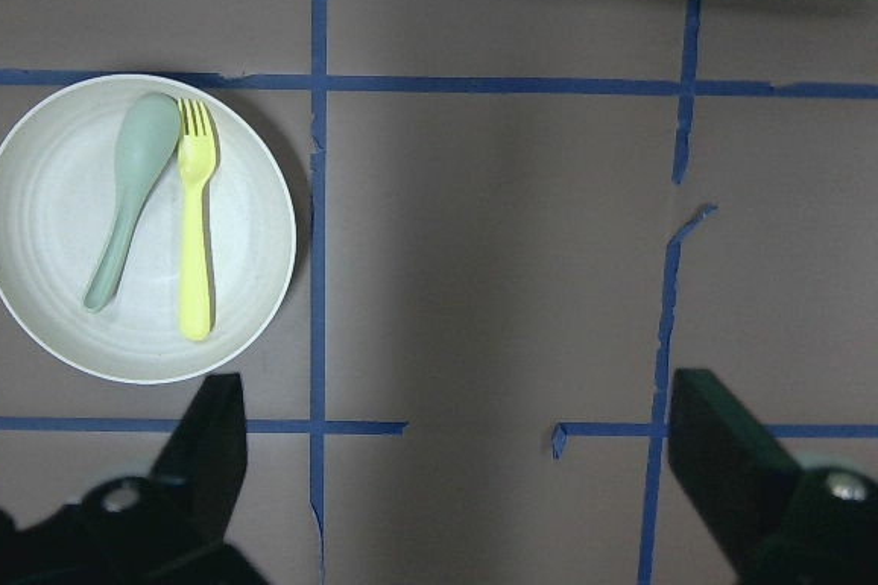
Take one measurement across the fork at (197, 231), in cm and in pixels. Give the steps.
Actual size ≈ 15.8 cm
Edge pixels: (197, 101), (197, 339)
Size in the image = 339 - 101 = 238 px
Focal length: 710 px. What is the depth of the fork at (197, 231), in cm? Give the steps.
Depth = focal length × actual size / size in the image = 710 × 15.8 / 238 = 47.1 cm
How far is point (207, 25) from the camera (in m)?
0.453
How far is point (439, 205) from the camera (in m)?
0.472
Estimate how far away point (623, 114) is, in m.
0.463
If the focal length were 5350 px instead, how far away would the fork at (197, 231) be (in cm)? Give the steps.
Depth = focal length × actual size / size in the image = 5350 × 15.8 / 238 = 355.2 cm
